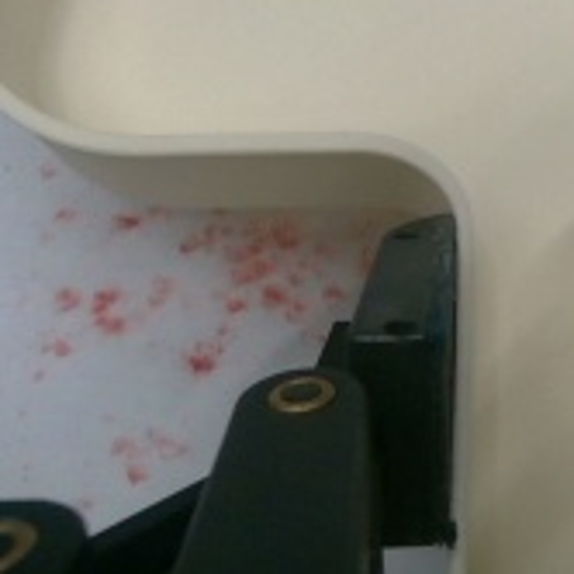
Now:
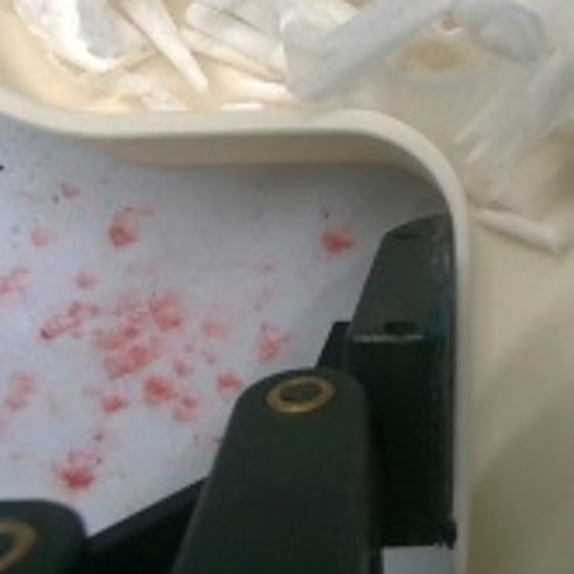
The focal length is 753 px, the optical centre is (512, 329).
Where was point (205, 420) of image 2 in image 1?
[311, 323]
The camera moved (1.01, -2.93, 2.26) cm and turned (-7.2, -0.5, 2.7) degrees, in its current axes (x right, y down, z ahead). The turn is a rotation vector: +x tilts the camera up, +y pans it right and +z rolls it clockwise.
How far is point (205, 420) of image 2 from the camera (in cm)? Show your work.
Same point in image 1: (311, 323)
Lens distortion: small
Corrected for the turn = (311, 323) rotated by (7.2, 0.5, -2.7) degrees = (314, 237)
Disparity in y = 237 − 420 = -183 px
Pixels from centre = 237 − 329 = -92 px
Depth = (focal length × move down − pixels from centre × move ahead) / disparity = (753 × (-2.93) − (-92) × 2.26) / (-183) = (-2206.29 − (-207.92)) / (-183) = -1998.37 / (-183) = 10.9 cm
